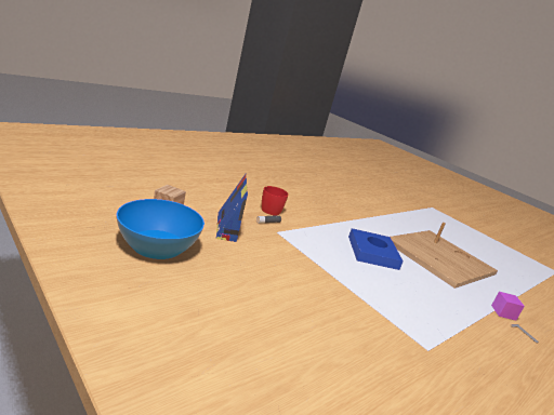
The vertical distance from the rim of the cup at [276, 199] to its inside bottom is 1.5 inches.
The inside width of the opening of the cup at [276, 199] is 2.0 inches.
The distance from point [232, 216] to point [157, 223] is 4.8 inches.
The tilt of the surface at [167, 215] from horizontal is 63°.
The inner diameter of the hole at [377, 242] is 1.6 inches.
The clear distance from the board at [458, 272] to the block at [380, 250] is 0.4 inches.
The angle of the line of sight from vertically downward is 68°.
